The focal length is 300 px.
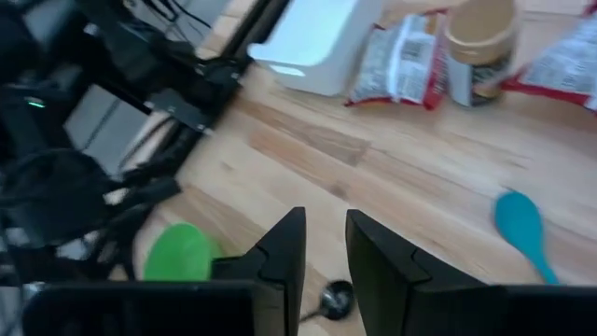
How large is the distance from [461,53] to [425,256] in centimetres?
26.3

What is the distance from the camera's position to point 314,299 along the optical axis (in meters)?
0.35

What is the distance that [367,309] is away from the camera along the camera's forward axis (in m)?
0.08

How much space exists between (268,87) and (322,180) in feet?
0.69

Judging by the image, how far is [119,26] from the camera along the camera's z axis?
392 millimetres

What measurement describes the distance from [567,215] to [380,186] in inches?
6.87

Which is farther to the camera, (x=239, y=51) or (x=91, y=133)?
(x=91, y=133)

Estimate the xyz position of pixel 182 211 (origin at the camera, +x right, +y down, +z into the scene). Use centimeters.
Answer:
(-19.4, 6.8, 50.1)

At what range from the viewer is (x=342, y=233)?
1.194 feet

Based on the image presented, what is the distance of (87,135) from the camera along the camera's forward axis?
2.58 meters

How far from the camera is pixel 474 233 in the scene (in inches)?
11.88

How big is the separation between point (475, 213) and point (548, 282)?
8.0cm

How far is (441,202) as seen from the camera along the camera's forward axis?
326 mm

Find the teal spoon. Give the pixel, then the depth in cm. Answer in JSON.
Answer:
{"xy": [522, 224], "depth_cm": 27.9}

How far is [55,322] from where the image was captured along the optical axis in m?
0.04

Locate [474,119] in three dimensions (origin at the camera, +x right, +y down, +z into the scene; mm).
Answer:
(199, -58, 342)

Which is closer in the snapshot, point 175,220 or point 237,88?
point 175,220

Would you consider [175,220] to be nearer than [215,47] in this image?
Yes
